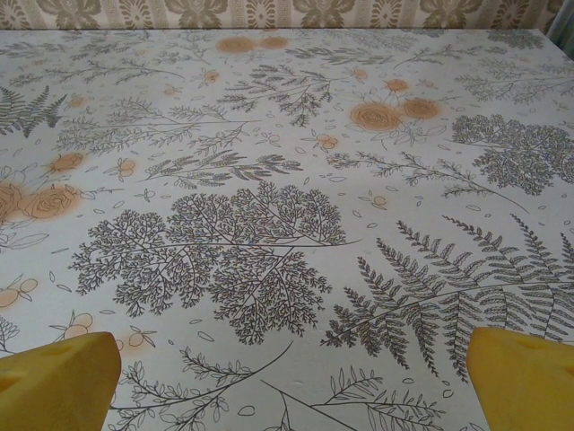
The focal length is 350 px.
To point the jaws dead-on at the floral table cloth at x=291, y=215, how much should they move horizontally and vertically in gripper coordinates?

0.001 m to the right and 0.020 m down

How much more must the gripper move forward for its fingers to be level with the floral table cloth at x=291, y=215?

0.128 m

